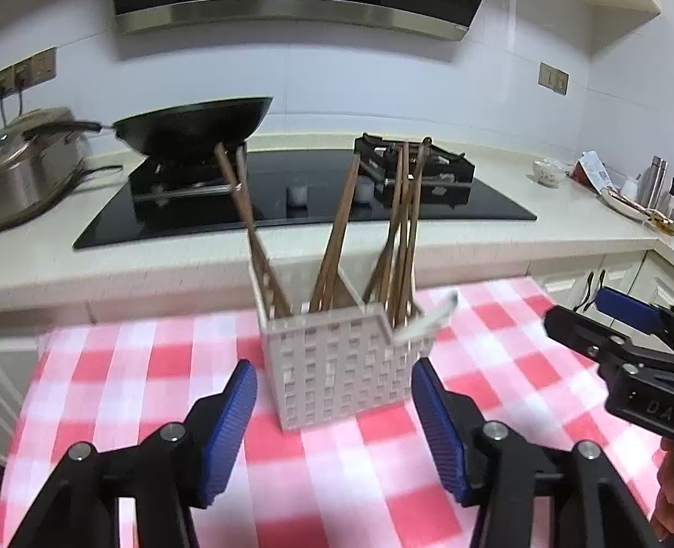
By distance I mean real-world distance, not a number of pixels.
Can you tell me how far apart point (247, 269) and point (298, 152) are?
50.7 cm

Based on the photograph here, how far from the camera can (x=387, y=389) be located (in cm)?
30.4

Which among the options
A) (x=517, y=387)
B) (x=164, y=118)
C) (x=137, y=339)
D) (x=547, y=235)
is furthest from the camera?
(x=547, y=235)

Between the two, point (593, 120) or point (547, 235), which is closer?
point (547, 235)

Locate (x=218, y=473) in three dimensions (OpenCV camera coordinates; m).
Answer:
(-0.031, 0.052, 0.073)

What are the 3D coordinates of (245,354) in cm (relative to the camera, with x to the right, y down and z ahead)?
(-10.9, 9.5, 38.3)

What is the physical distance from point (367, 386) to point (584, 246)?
554mm

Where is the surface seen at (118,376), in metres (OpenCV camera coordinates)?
(-0.262, 0.121, 0.328)

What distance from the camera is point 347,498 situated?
0.244m

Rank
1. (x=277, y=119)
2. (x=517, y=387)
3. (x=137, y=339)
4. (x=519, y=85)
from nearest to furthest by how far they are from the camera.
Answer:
(x=517, y=387) → (x=137, y=339) → (x=277, y=119) → (x=519, y=85)

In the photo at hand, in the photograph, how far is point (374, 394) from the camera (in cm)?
30.3

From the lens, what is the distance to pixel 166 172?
52.3 centimetres

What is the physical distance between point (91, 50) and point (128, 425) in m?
0.931

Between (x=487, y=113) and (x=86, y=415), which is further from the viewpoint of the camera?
(x=487, y=113)

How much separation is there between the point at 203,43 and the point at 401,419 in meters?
0.924

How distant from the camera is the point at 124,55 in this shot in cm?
61.7

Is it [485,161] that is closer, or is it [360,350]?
[360,350]

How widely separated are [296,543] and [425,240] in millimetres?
389

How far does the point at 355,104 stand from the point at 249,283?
2.315 feet

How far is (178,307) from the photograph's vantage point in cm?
41.5

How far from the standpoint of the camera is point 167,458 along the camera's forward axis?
2.50 inches

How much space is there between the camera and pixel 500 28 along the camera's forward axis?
798 millimetres

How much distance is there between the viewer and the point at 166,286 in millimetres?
371
